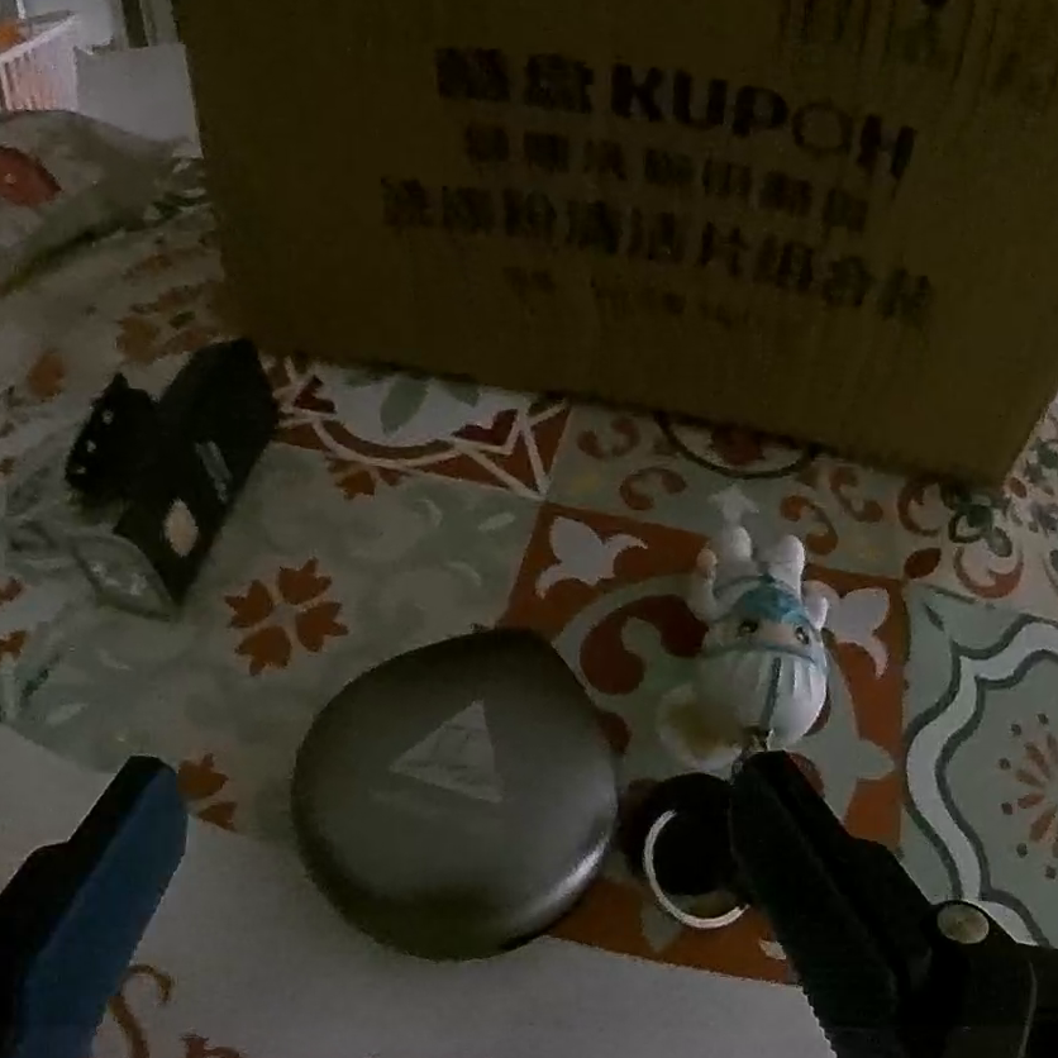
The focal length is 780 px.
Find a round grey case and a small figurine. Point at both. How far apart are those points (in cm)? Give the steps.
Round grey case: at (452, 785), depth ≈ 11.4 cm
Small figurine: at (761, 671), depth ≈ 12.6 cm
Offset in the image plane ≈ 5.5 cm
Depth offset = 12.6 − 11.4 = 1.2 cm
Straight-line distance = √(offset in the image plane² + depth offset²) = √(5.5² + 1.2²) = 5.6 cm
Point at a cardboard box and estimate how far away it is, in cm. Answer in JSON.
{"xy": [727, 122], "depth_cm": 13.4}
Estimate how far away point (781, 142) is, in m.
0.133
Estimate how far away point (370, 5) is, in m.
0.135
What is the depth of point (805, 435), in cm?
18.9
